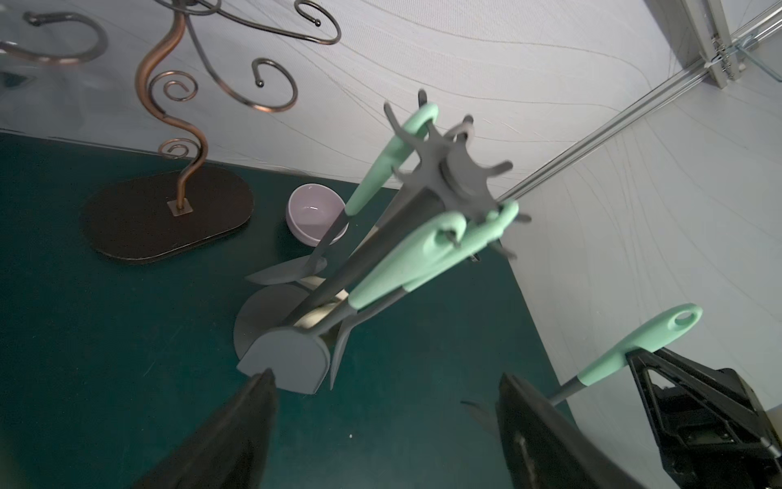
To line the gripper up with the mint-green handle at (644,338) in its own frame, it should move 9.7 in right and 4.4 in down.
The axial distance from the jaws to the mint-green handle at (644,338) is 5.1 in.
